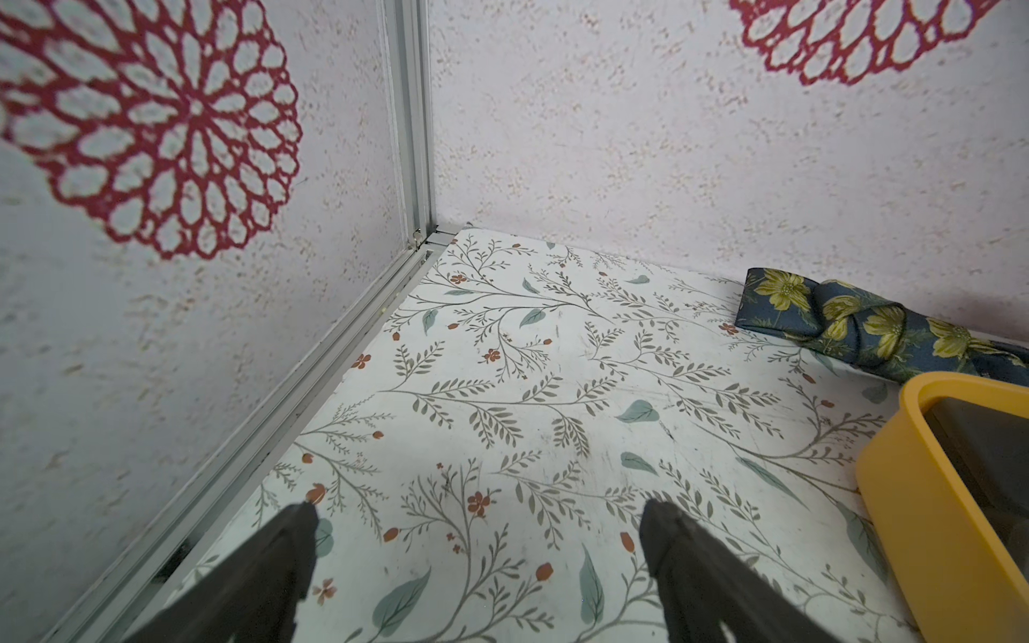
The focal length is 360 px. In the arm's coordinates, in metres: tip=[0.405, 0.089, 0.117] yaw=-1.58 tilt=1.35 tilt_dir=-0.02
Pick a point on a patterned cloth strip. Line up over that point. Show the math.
Patterned cloth strip: pixel (855, 327)
Spot straight below the gripper: (482, 631)
Offset right in the image ≈ 0.289 m
Offset up in the image ≈ 0.171 m
Image right, in the arm's axes = (cos(yaw), sin(yaw)) = (cos(-1.58), sin(-1.58)) = (-0.009, -1.000)
Image up, in the arm's axes = (-sin(yaw), cos(yaw)) = (1.000, -0.009)
Move = offset right × image right + offset up × image up = 0.289 × (-0.009, -1.000) + 0.171 × (1.000, -0.009) = (0.168, -0.291) m
New position = tip + move = (0.405, 0.089) + (0.168, -0.291) = (0.573, -0.202) m
Length of the move = √(0.168² + (-0.291)²) = 0.336 m
Already lined up (within 0.02 m)? 0.336 ≥ 0.02, so no
